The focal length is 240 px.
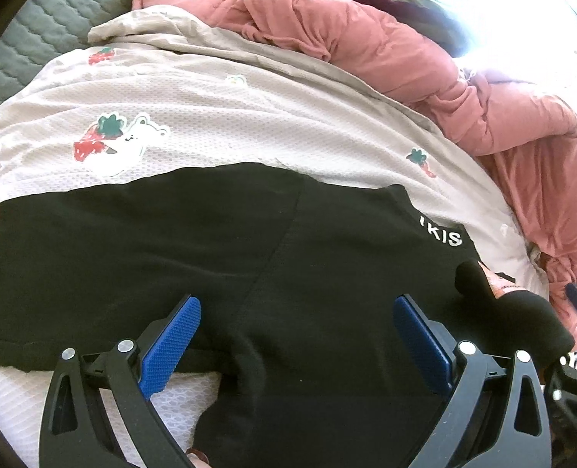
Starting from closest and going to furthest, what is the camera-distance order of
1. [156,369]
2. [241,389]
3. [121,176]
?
[156,369], [241,389], [121,176]

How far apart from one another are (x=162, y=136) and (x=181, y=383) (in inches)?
7.90

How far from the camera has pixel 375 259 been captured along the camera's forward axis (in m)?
0.19

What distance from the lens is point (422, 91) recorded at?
13.51 inches

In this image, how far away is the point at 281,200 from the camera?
180mm

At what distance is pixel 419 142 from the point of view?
1.195 feet

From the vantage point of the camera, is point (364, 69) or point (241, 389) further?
point (364, 69)

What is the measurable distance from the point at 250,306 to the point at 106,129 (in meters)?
0.22

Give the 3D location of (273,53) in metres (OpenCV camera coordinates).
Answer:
(-0.028, -0.309, 0.318)

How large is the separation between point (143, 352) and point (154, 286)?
0.166ft

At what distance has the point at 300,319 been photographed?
0.444 feet

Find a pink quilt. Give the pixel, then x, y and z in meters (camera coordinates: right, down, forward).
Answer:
(429, 66), at (0.265, -0.321, 0.304)

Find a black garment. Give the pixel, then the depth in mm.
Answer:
[180,249], 132 mm

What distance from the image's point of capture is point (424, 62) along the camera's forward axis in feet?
0.99

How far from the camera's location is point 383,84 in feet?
1.13

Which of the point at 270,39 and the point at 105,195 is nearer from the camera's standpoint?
the point at 105,195

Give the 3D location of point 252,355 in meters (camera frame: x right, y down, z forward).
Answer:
(-0.018, 0.061, 0.105)

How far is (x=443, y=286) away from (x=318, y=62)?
38.6 centimetres

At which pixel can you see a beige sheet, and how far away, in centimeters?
[218,103], 23.3 centimeters

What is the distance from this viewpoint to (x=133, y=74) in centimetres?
21.2
